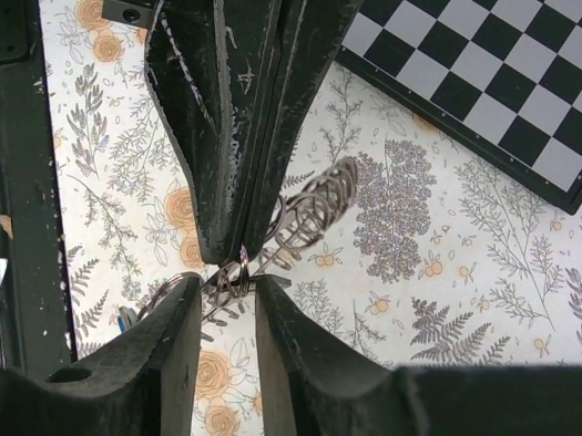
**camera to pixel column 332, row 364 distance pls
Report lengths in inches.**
3.2 inches

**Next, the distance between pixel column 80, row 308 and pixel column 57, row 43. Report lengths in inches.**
10.0 inches

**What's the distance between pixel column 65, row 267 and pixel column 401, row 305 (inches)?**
11.8 inches

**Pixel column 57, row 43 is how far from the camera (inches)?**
17.3 inches

